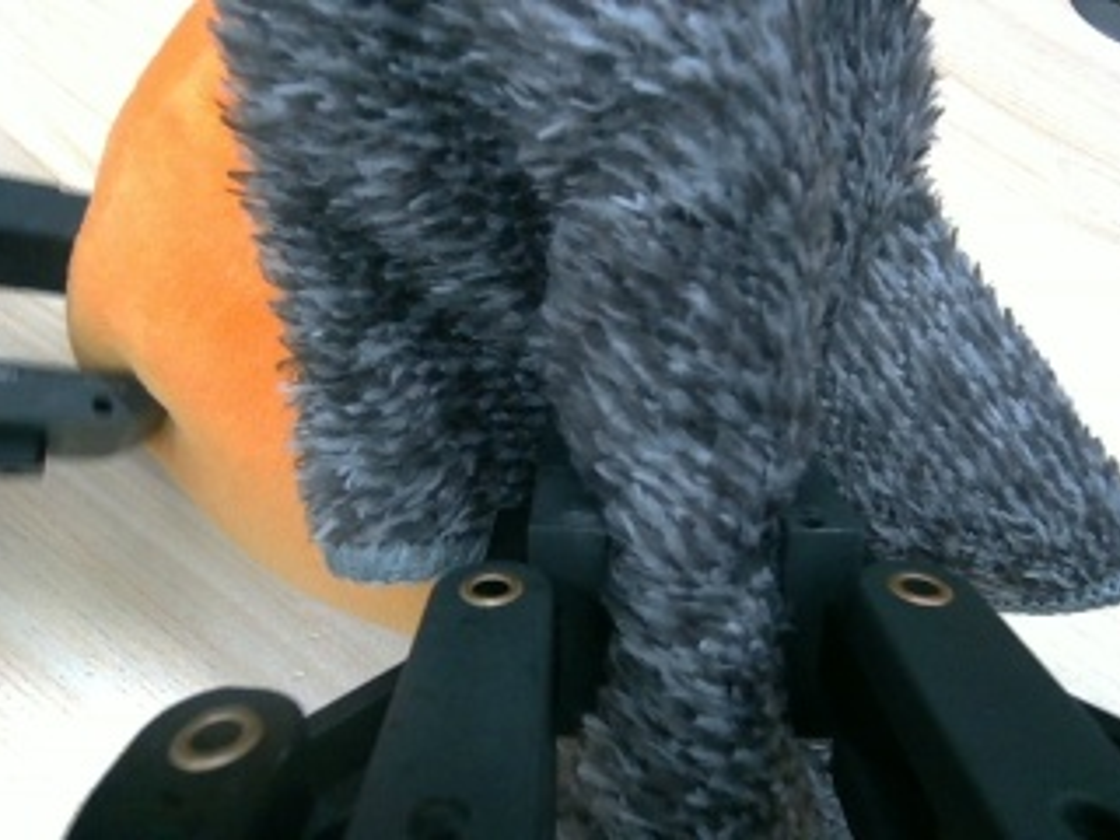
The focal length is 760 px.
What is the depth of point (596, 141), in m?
0.07
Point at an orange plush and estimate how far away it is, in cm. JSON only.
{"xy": [173, 323], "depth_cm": 11.9}
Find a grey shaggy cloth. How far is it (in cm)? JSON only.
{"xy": [589, 201], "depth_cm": 7.0}
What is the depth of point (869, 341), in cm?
9.4
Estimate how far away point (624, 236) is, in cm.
7.0
